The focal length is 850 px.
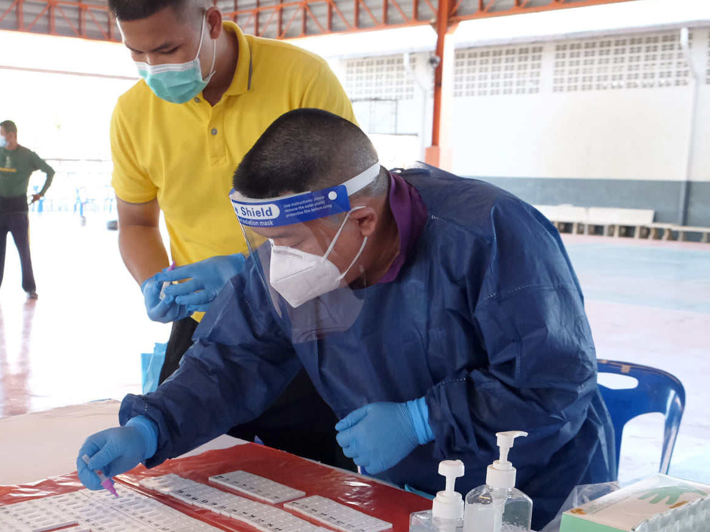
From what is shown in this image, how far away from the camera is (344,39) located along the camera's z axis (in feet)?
47.0

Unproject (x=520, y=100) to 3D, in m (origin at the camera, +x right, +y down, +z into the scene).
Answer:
(3.16, -3.17, 16.24)

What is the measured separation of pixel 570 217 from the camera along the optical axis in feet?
51.0

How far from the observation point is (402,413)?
139 cm

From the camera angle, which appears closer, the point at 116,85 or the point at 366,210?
the point at 366,210

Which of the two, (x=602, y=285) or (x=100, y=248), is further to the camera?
(x=100, y=248)

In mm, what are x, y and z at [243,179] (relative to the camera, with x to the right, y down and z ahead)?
(-182, -141, 1381)

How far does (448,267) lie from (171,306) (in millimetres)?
865

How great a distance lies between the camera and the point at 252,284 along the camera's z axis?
5.48 feet

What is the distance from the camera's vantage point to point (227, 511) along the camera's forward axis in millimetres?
1364

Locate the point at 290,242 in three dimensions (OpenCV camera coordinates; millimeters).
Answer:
(-104, -38, 1373)

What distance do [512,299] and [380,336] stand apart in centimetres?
28

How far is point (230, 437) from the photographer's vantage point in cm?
182

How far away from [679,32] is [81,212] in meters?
11.3

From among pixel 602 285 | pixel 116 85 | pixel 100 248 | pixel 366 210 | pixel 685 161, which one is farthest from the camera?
pixel 116 85

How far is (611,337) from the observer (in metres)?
5.75

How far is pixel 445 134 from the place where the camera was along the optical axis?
1311 centimetres

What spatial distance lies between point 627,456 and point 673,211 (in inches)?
470

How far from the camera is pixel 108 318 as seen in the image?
20.7 ft

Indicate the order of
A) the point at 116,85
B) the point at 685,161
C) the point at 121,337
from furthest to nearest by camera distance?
the point at 116,85 → the point at 685,161 → the point at 121,337

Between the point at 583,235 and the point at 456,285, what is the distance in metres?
14.6

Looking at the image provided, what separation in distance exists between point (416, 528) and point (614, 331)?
518cm

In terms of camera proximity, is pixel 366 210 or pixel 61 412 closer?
pixel 366 210
